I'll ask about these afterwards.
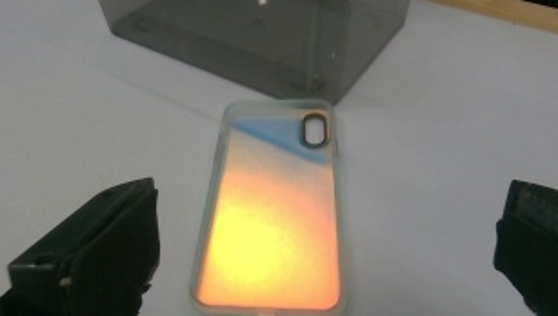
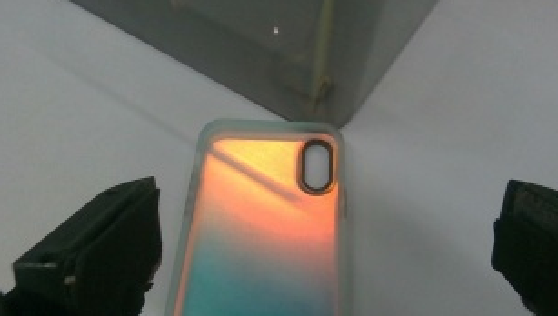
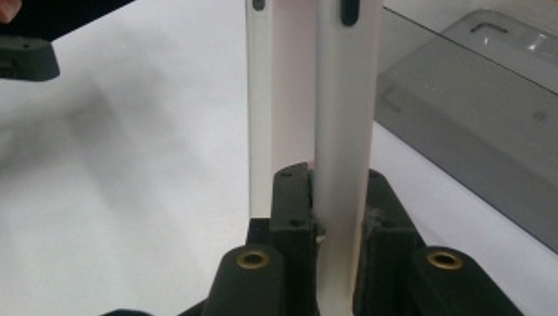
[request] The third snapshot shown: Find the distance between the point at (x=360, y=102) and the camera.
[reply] 7 centimetres
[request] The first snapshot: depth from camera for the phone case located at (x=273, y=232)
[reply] 21 centimetres
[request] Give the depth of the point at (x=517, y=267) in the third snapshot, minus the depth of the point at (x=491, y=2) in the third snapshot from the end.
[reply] -21 centimetres
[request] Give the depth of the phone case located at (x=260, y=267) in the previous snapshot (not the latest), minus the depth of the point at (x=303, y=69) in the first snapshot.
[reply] -8 centimetres
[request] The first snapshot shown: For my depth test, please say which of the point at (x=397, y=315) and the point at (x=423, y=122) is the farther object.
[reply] The point at (x=423, y=122)
